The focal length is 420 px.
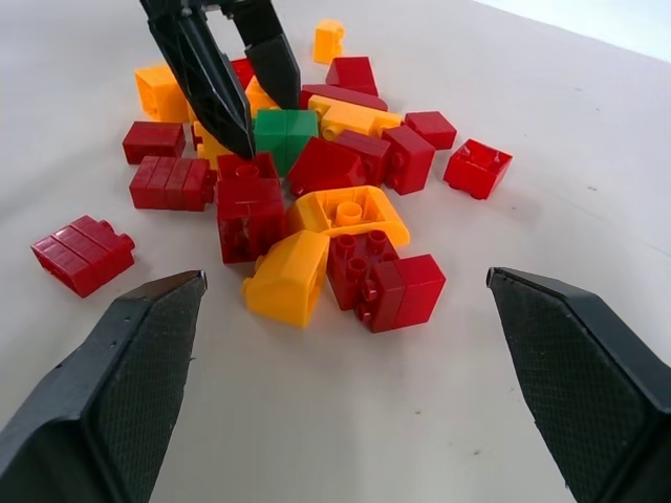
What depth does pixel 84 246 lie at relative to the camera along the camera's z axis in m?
0.185

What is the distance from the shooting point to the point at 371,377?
6.70 inches

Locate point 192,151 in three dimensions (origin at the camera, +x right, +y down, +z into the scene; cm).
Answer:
(-9.0, -6.5, 27.1)

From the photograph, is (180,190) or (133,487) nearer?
(133,487)

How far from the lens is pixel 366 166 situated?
24.2 centimetres

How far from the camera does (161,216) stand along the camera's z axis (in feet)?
0.737

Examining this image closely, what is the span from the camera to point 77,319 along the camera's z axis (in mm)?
178

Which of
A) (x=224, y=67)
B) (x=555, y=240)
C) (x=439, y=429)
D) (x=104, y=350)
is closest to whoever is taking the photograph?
(x=104, y=350)

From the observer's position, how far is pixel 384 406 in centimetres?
16.2

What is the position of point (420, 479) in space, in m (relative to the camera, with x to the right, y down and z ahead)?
(0.032, 0.080, 0.143)

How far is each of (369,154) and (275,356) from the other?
12.8 centimetres

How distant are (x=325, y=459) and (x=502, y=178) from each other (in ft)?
0.703

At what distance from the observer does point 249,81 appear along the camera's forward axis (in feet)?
1.040

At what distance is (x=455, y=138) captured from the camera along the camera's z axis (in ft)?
1.050

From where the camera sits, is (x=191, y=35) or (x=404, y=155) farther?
(x=404, y=155)

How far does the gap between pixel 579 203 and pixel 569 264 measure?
64 mm

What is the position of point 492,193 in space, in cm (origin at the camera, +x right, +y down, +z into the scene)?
(10.6, -3.7, 26.9)

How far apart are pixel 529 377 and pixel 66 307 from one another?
18.5 cm

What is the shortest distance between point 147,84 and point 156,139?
0.050 metres

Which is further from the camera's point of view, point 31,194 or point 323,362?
point 31,194

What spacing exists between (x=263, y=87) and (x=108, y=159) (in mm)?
109

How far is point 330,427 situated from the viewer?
6.07 inches

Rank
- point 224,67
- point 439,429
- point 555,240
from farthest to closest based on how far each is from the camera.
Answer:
point 555,240, point 224,67, point 439,429
